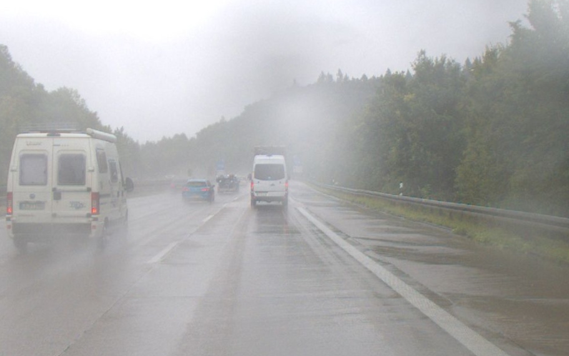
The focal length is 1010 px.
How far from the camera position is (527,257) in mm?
21405

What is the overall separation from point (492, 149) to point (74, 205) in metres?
26.9

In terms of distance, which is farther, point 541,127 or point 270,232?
point 270,232

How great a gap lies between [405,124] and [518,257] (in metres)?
48.1

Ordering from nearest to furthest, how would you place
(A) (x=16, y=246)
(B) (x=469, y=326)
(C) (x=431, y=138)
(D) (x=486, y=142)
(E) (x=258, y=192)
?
(B) (x=469, y=326)
(A) (x=16, y=246)
(D) (x=486, y=142)
(E) (x=258, y=192)
(C) (x=431, y=138)

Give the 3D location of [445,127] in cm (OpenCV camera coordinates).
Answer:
(1064, -316, 6684)

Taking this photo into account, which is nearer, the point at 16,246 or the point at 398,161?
the point at 16,246

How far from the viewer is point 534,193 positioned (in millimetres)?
37039

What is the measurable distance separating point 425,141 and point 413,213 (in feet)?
96.4

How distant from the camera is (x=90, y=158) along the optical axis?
19.9 meters

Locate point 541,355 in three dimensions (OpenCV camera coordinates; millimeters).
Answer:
(2372, 1557, 9314)

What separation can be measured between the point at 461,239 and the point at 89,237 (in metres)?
12.3

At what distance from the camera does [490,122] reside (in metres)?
44.1

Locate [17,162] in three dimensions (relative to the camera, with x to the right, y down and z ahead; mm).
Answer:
(-5292, -289, 19914)

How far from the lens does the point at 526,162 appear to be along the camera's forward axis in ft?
127

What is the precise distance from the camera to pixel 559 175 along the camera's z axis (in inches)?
1294

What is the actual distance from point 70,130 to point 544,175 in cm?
1918

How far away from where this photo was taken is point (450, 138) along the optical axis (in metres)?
67.9

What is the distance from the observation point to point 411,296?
13.7 metres

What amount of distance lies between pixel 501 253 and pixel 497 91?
19.7m

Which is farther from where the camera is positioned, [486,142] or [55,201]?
[486,142]

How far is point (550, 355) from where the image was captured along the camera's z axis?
9.18 m

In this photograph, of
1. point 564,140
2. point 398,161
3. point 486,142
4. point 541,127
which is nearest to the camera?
point 564,140
